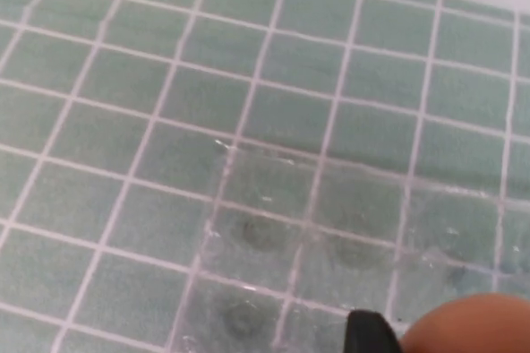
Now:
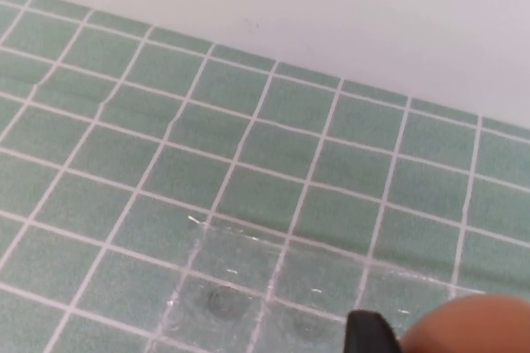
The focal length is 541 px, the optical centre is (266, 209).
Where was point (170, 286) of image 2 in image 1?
[202, 218]
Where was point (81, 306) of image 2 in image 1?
[111, 244]
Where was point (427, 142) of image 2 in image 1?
[463, 44]
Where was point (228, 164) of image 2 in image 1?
[249, 83]
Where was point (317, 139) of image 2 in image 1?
[342, 48]
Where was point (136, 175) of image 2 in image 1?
[150, 100]
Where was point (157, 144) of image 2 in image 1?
[168, 65]
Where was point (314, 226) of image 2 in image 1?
[349, 145]
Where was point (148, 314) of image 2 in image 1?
[182, 249]
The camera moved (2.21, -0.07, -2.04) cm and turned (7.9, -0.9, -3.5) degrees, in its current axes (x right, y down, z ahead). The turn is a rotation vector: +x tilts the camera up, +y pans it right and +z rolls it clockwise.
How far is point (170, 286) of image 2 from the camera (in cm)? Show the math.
Match in image 1: (202, 218)
Lens distortion: small
With the camera's turn undone = (202, 218) rotated by (-7.9, 0.9, 3.5) degrees = (207, 289)
Shift in x = 207 - 170 = 37 px
Pixels from centre = 207 - 266 = -59 px
Depth = (focal length * move right - pixels from centre * move ahead) / shift = (541 * 2.21 - (-59) * (-2.04)) / 37 = (1195.61 - 120.36) / 37 = 1075.25 / 37 = 29.1 cm
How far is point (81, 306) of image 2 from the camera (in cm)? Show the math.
Match in image 1: (111, 244)
Lens distortion: small
With the camera's turn undone = (111, 244) rotated by (-7.9, 0.9, 3.5) degrees = (113, 310)
Shift in x = 113 - 81 = 32 px
Pixels from centre = 113 - 266 = -153 px
Depth = (focal length * move right - pixels from centre * move ahead) / shift = (541 * 2.21 - (-153) * (-2.04)) / 32 = (1195.61 - 312.12) / 32 = 883.49 / 32 = 27.6 cm
